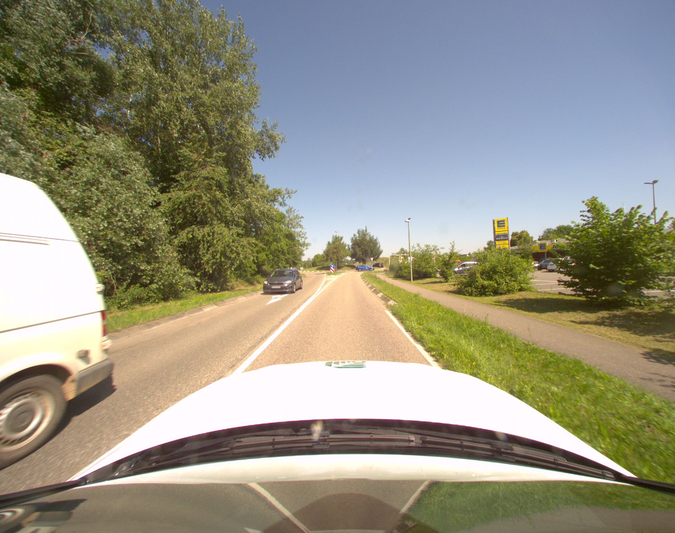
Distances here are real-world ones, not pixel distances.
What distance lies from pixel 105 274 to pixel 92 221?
2.05 feet

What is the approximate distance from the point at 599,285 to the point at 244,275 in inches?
1015

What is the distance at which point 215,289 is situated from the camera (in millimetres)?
17516

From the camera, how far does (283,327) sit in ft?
20.8

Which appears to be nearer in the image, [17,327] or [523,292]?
[17,327]

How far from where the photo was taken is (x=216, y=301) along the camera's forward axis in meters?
10.4

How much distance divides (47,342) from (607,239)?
1222cm

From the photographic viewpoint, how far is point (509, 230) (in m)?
38.3

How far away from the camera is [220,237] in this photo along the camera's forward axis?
13.9 meters

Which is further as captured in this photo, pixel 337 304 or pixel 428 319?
pixel 337 304

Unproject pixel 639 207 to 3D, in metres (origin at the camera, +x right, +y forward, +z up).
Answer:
(8.20, 6.97, 1.58)

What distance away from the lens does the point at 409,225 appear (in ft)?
82.4

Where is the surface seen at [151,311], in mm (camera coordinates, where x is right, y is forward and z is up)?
(-2665, 3538, -637)

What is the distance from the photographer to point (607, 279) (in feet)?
26.1

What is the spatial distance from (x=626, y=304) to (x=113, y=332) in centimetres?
1292

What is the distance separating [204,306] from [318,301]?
4.35 meters

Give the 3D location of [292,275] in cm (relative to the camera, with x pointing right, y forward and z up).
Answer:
(-335, 1712, -68)

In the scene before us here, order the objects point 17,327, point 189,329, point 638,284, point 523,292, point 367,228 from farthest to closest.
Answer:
1. point 367,228
2. point 523,292
3. point 638,284
4. point 189,329
5. point 17,327

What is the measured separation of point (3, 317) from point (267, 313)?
21.1 feet

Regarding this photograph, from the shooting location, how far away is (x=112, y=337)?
285 cm

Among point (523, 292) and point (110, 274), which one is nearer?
point (110, 274)

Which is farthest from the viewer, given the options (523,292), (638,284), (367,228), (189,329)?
(367,228)

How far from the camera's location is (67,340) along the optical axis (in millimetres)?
2394
